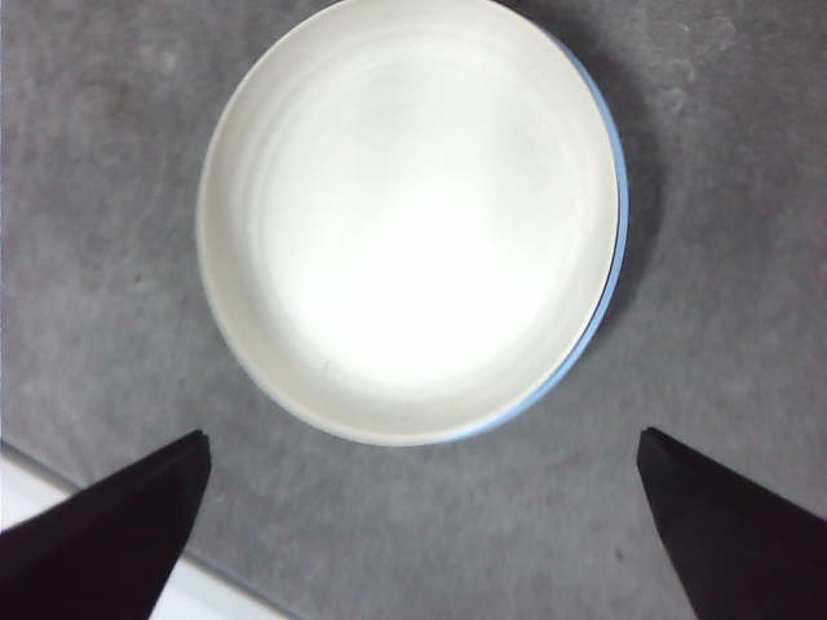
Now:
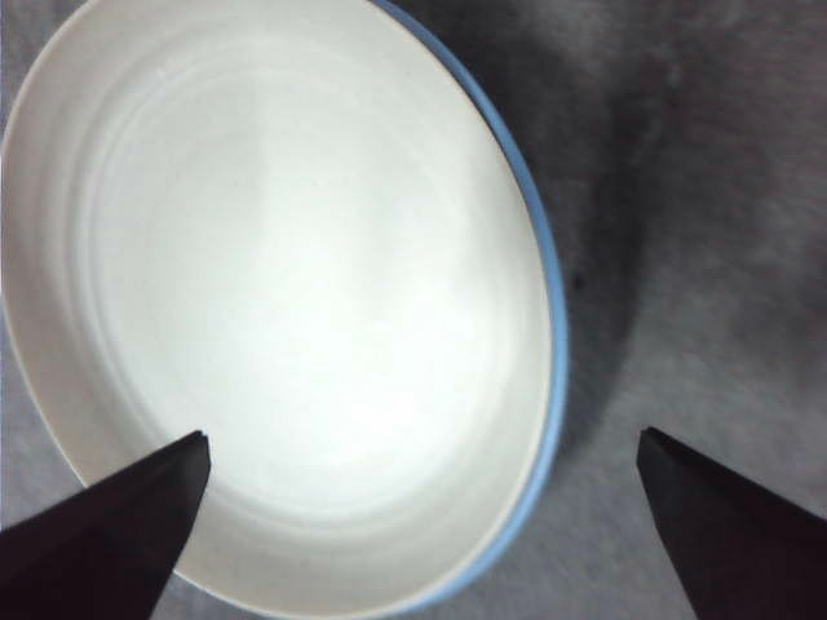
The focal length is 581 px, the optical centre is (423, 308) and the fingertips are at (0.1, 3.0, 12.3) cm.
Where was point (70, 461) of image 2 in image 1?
[225, 323]
